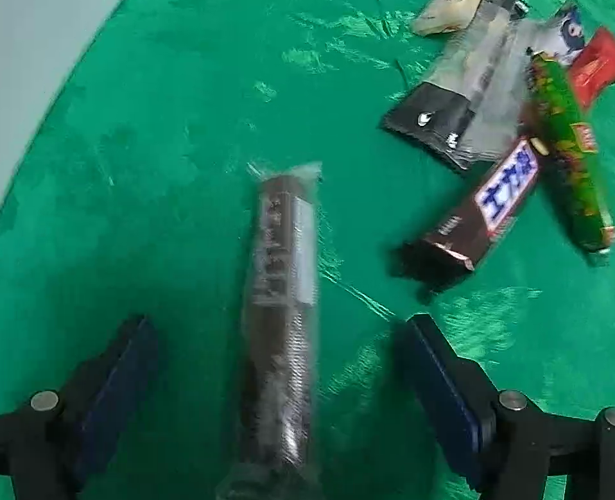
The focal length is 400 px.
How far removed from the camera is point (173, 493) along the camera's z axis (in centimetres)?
9.7

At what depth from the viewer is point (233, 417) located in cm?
11.0

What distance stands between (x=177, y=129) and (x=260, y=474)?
136mm

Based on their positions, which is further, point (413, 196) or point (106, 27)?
point (106, 27)

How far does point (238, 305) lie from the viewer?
0.13 m

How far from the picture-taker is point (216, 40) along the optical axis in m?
0.19

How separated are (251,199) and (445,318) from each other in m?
0.08

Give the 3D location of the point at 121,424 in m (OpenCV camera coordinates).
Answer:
(-0.044, 0.043, 0.082)

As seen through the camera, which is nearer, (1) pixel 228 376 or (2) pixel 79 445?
(2) pixel 79 445

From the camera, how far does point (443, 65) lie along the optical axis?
0.18 metres

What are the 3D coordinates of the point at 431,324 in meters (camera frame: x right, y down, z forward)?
(0.036, 0.022, 0.110)

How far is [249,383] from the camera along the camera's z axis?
4.25 inches

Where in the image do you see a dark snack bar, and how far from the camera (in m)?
[281, 340], 0.111 m

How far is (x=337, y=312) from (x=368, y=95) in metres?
0.11

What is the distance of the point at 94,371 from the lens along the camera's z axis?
0.263 feet

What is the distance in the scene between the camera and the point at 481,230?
12.5 cm

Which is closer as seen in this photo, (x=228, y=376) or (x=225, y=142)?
(x=228, y=376)

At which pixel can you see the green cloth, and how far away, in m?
(207,64), 0.179 m

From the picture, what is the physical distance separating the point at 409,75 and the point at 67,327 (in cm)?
19.3
